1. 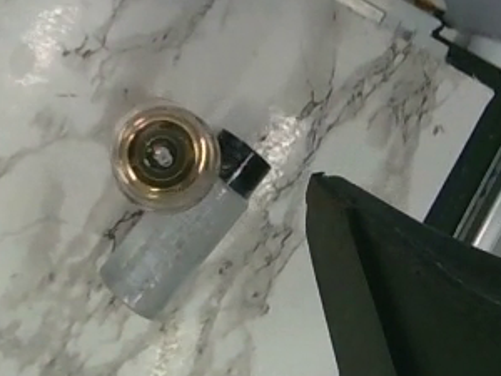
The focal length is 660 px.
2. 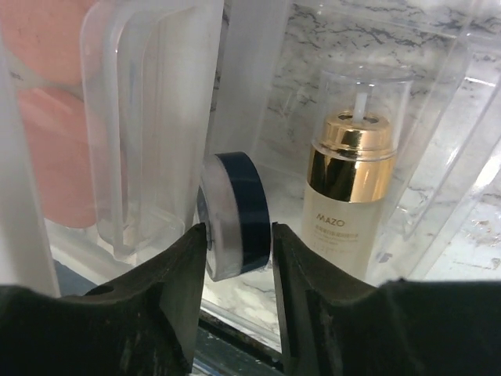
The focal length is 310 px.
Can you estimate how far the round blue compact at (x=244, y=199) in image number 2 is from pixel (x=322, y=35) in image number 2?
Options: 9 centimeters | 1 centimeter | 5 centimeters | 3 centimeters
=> 9 centimeters
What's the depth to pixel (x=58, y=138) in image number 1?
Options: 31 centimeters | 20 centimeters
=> 31 centimeters
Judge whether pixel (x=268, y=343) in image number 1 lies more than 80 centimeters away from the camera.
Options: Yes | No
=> No
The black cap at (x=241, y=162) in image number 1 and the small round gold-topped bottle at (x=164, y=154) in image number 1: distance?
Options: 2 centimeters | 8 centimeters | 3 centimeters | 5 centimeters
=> 8 centimeters
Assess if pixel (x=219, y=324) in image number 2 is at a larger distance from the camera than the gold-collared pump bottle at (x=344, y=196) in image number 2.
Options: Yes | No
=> Yes
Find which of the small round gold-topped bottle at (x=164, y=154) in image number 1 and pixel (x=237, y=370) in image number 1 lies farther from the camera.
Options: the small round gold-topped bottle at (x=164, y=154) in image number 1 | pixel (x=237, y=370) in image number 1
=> pixel (x=237, y=370) in image number 1
